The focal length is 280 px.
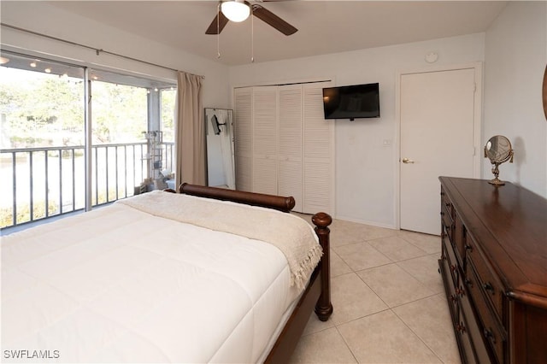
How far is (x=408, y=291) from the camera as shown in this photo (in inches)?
93.0

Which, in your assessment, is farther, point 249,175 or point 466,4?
point 249,175

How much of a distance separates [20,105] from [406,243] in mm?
4327

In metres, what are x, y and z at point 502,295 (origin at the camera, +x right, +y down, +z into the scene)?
(0.72, 0.36, 0.90)

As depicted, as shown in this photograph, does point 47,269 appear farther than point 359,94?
No

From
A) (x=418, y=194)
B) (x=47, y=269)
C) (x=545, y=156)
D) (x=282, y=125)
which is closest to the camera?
(x=47, y=269)

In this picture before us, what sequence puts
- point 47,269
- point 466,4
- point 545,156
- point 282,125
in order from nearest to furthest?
1. point 47,269
2. point 545,156
3. point 466,4
4. point 282,125

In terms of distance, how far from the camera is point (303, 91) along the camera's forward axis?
4.22 m

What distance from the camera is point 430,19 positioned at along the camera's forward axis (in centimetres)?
281

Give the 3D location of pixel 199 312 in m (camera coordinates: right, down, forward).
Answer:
(-0.24, 0.42, 0.91)

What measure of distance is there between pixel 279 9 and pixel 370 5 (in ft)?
2.68

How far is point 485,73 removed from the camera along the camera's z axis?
124 inches

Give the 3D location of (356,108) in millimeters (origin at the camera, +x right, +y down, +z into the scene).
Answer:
(1113, -976, 3773)

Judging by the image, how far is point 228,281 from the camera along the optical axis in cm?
108

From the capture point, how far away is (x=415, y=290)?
2.37m

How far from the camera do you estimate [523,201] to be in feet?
5.25

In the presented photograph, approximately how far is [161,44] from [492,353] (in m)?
4.09

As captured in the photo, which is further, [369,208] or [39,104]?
[369,208]

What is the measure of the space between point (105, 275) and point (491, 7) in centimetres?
355

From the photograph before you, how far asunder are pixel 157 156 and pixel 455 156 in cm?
397

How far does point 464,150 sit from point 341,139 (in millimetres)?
1496

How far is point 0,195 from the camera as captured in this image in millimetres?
2936

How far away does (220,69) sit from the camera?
4562mm
